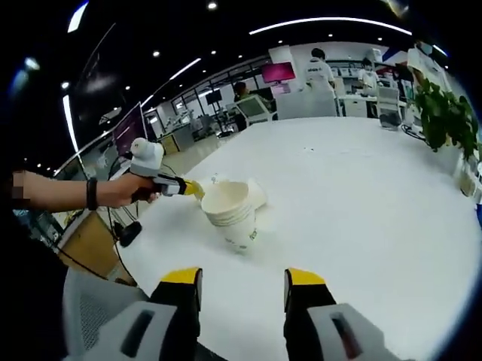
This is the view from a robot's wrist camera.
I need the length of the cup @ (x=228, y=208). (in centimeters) 11.8
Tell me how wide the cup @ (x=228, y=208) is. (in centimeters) 6.4
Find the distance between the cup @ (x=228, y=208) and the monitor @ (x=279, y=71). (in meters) 2.959
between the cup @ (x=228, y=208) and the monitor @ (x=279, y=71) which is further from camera monitor
